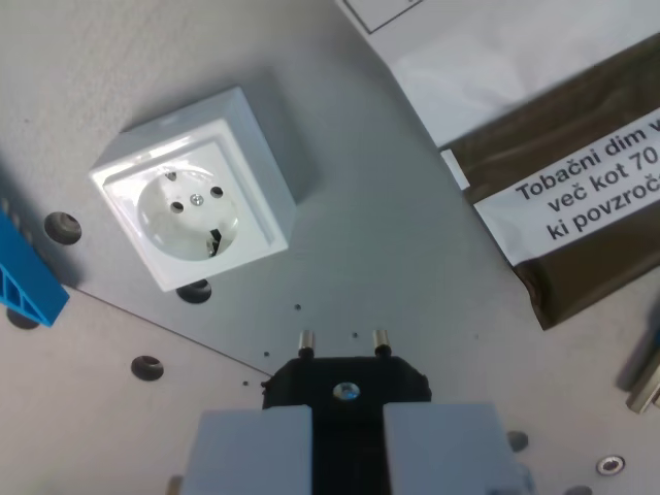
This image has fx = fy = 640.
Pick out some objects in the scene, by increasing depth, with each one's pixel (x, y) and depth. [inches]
- white power socket: [199, 192], 10.5 in
- brown tobacco pouch: [566, 184], 11.3 in
- blue plastic part: [28, 288], 11.5 in

